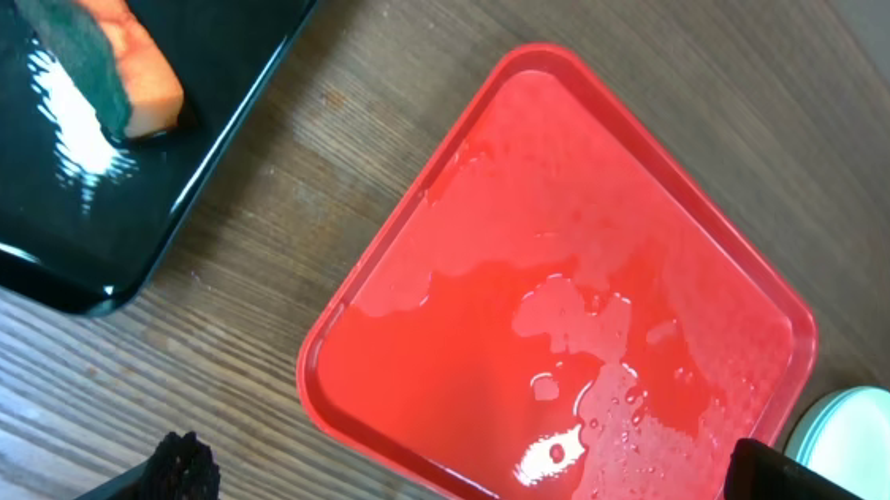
**Horizontal alignment with the wet plate seen at (559, 339) requires moving which way, left or right? Return JSON.**
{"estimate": "right"}

**how far ahead of the gripper tips is the wet plate seen at (559, 339) along its axis
(Unit: m) Round it. Return JSON.**
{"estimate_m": 0.26}

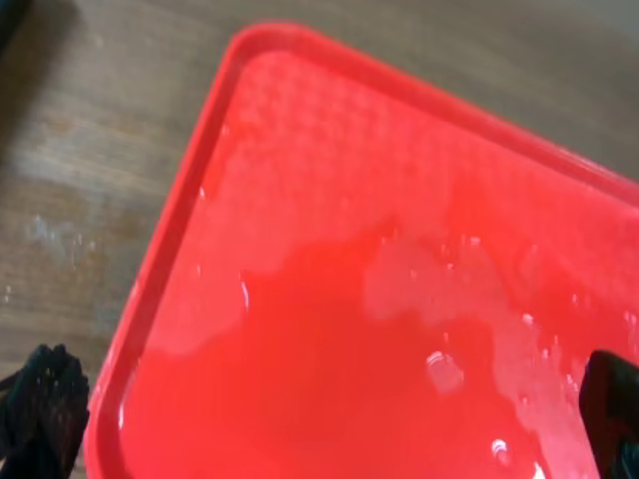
**Horizontal alignment with the wet plate seen at (402, 261) requires moving which way, left or right? Return JSON.**
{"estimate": "right"}

**how far ahead of the gripper tips is the wet plate seen at (402, 261) along its axis
(Unit: m) Round it. Return JSON.**
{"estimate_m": 0.18}

